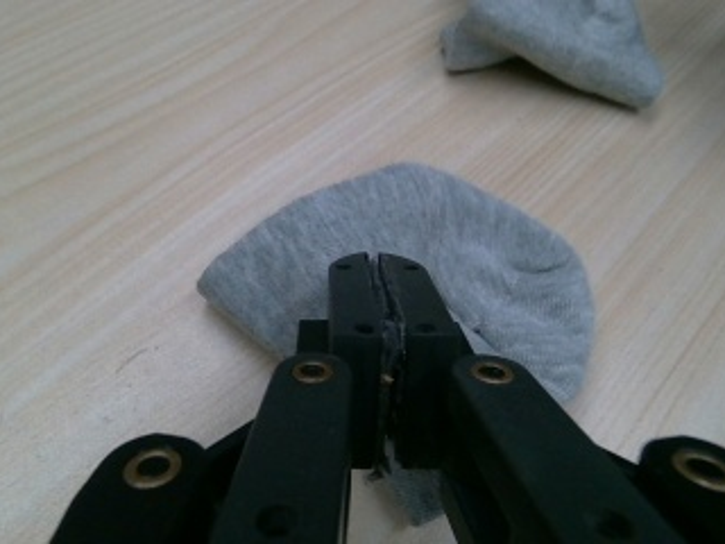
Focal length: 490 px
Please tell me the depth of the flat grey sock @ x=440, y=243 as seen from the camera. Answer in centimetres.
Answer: Around 12 cm.
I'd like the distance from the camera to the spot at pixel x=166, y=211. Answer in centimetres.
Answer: I'd say 15 cm.
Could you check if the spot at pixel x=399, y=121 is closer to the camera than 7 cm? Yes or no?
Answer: No.
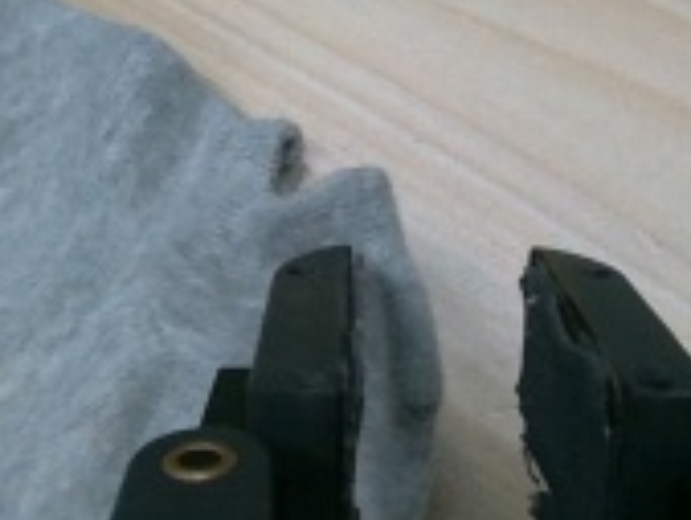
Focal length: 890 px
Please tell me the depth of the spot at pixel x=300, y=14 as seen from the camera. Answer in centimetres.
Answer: Around 17 cm.
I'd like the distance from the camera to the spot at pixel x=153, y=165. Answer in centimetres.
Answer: I'd say 15 cm.
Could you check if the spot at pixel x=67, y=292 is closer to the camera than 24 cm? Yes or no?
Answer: Yes.
